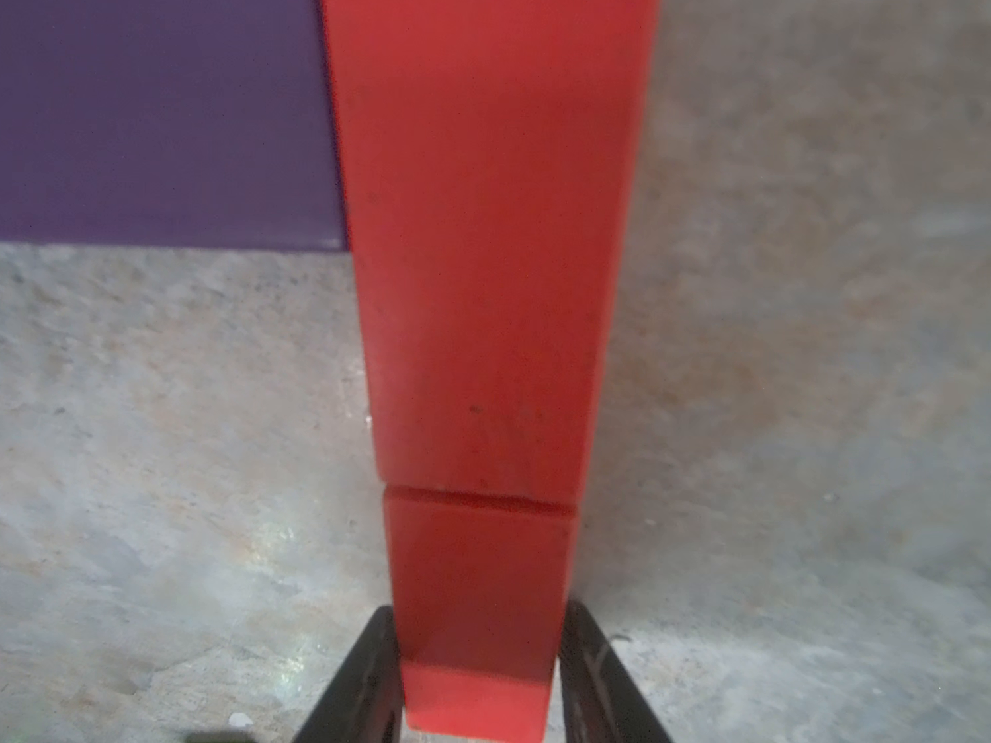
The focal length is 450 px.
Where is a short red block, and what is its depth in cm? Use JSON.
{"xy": [476, 568], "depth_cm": 7.2}
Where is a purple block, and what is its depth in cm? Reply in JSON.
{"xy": [97, 86], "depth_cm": 4.7}
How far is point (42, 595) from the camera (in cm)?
12.4
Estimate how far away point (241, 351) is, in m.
0.077
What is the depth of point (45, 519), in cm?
10.7
